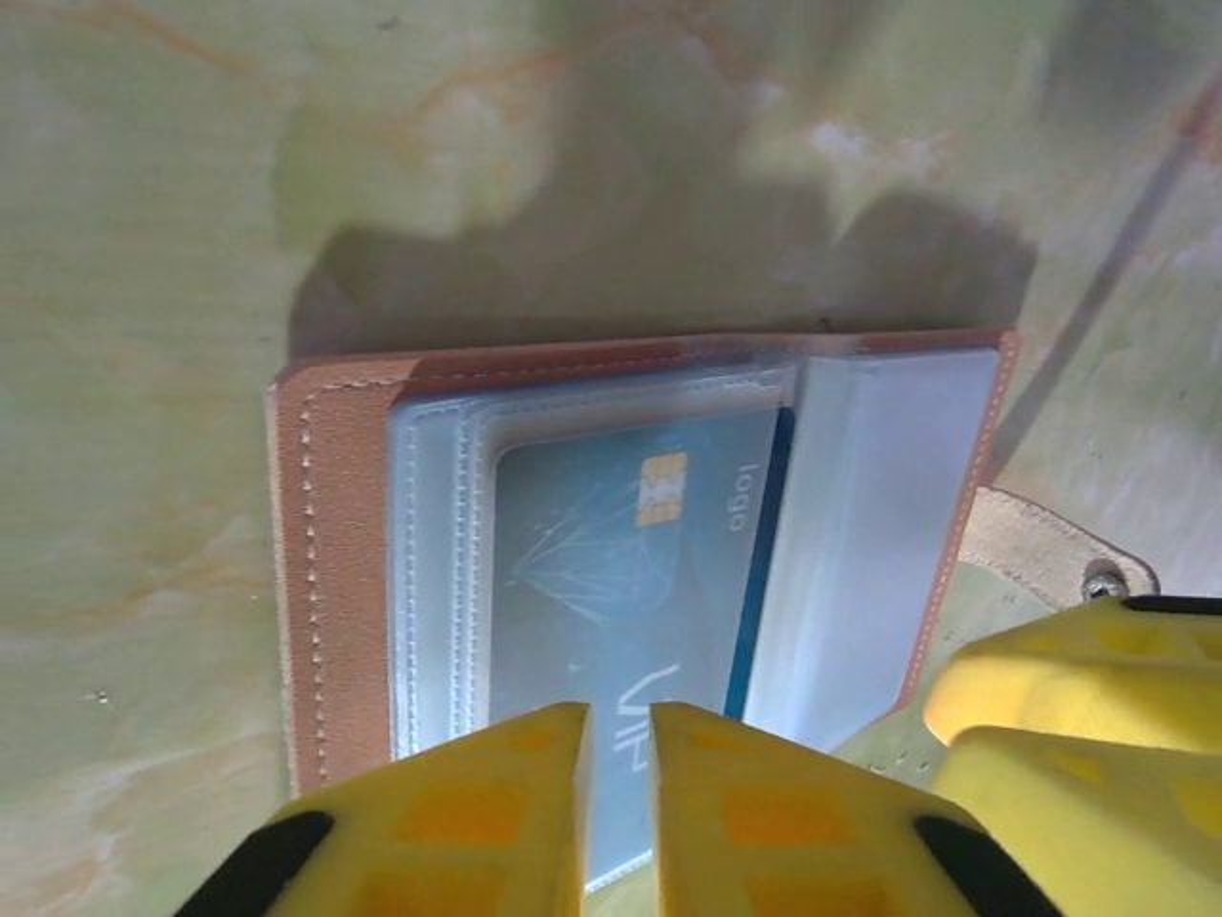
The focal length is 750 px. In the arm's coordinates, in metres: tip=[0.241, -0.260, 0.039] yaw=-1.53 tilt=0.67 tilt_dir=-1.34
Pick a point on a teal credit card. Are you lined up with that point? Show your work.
Teal credit card: pixel (631, 543)
Where the gripper would land if it went straight down: (553, 634)
Error right in the picture: about 0.013 m
Error up in the picture: about 0.010 m
Picture right, in the arm's axes = (cos(yaw), sin(yaw)) = (cos(-1.53), sin(-1.53)) = (0.041, -0.999)
Picture up, in the arm's axes = (-sin(yaw), cos(yaw)) = (0.999, 0.041)
Move = error right * picture right + error up * picture up = 0.013 * (0.041, -0.999) + 0.010 * (0.999, 0.041) = (0.011, -0.013) m
Goal = tip + move = (0.241, -0.260) + (0.011, -0.013) = (0.252, -0.273) m
Distance to move = sqrt(0.011^2 + (-0.013)^2) = 0.017 m
Lined up (within 0.02 m)? 0.017 < 0.02, so yes
